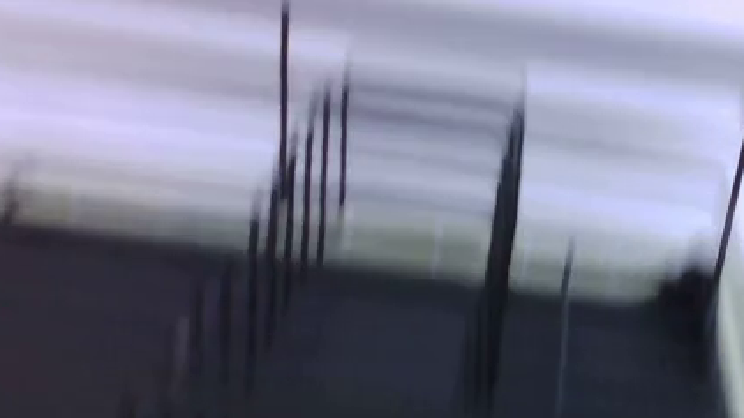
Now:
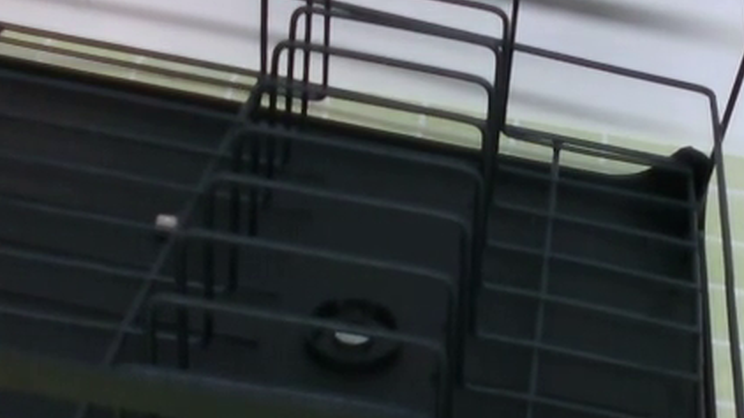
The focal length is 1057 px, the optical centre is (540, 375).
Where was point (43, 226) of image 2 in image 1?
[63, 353]
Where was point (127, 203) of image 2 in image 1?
[147, 333]
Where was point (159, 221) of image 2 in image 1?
[178, 346]
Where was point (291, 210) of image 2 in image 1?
[308, 336]
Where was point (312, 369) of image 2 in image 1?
out of view
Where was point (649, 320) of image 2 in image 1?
out of view
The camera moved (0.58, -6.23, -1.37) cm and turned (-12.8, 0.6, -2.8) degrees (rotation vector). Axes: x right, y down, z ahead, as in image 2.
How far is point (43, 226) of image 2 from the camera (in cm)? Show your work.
Match in image 1: (63, 353)
Lens distortion: small
Without the rotation = (63, 353) rotated by (12.8, -0.6, 2.8) degrees = (41, 86)
Shift in y = 86 − 226 = -140 px
Pixels from centre = 86 − 375 = -289 px
Depth = (focal length × move down − pixels from centre × move ahead) / shift = (1057 × (-6.23) − (-289) × (-1.37)) / (-140) = (-6585.11 − 395.93) / (-140) = -6981.04 / (-140) = 49.9 cm
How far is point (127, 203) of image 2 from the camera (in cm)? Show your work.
Match in image 1: (147, 333)
Lens distortion: small
Without the rotation = (147, 333) rotated by (12.8, -0.6, 2.8) degrees = (128, 69)
Shift in y = 69 − 203 = -134 px
Pixels from centre = 69 − 375 = -306 px
Depth = (focal length × move down − pixels from centre × move ahead) / shift = (1057 × (-6.23) − (-306) × (-1.37)) / (-134) = (-6585.11 − 419.22) / (-134) = -7004.33 / (-134) = 52.3 cm
